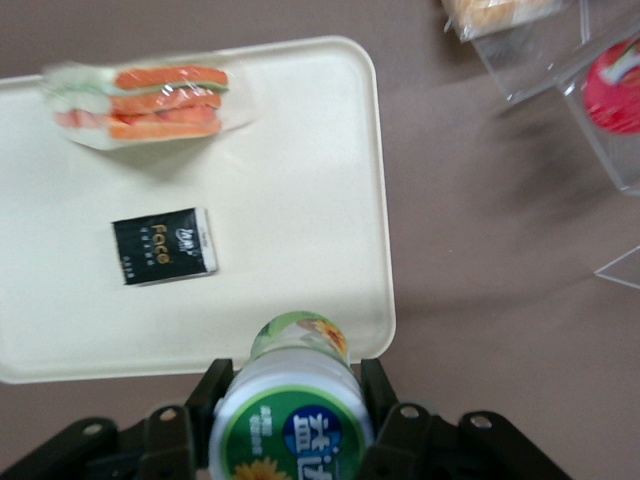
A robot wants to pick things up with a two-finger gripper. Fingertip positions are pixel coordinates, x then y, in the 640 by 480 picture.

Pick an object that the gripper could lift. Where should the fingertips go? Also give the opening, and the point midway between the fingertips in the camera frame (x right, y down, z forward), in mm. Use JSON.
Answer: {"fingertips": [[161, 201], [178, 287]], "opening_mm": 76, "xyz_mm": [-133, 3, 331]}

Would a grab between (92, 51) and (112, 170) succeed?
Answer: Yes

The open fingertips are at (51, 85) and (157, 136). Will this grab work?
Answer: No

